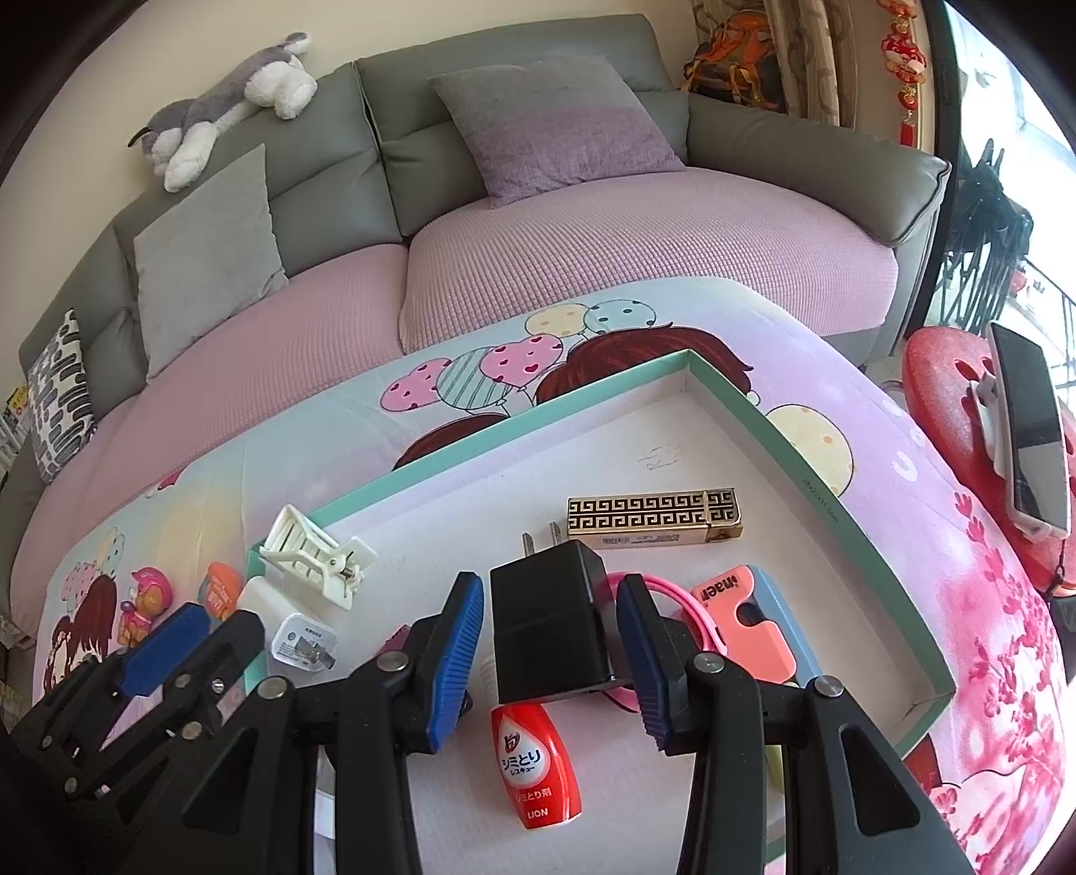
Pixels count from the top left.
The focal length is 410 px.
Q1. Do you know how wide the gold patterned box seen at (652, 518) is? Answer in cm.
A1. 2.4

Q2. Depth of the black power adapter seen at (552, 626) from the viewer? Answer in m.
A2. 0.124

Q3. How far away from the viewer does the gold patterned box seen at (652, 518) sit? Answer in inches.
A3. 7.2

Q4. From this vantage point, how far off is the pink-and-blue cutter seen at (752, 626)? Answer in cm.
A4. 13.9

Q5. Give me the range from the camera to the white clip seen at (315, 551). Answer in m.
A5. 0.176

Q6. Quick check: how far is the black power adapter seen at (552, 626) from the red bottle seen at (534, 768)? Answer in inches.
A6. 2.3

